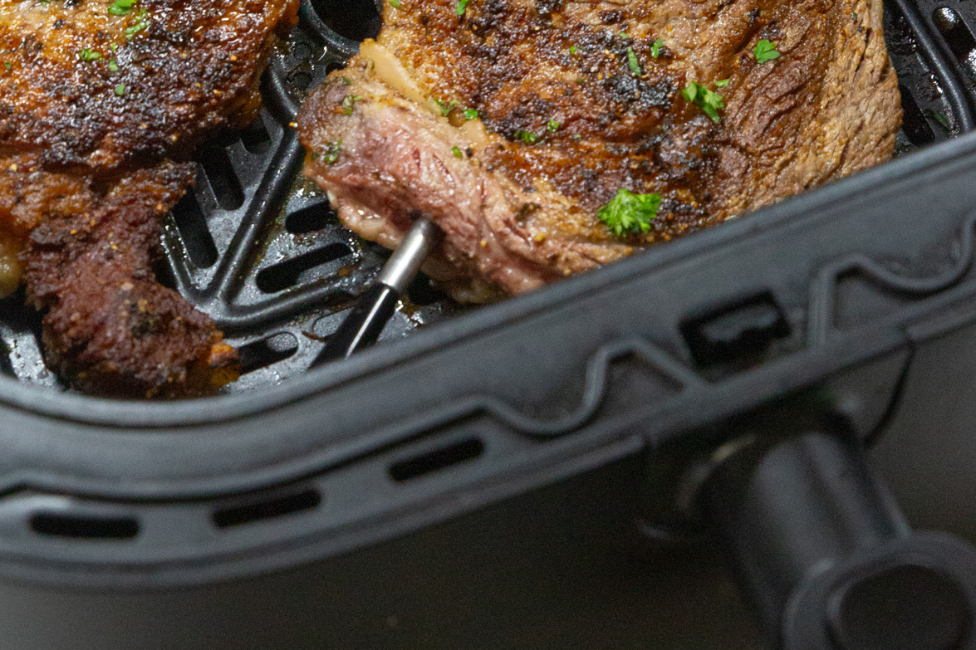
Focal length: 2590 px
[request] Would you mind estimating how wide the metal thermometer probe at <380, 294> is, in mm? A rough figure will do.
[reply] 7
[request] Please, the length of the ventilation slot at <267, 508>, in mm? A rough figure will do.
[reply] 19
[request] Which of the two, the ventilation slot at <267, 508> or the metal thermometer probe at <380, 294>, is further from the camera?
[reply] metal thermometer probe
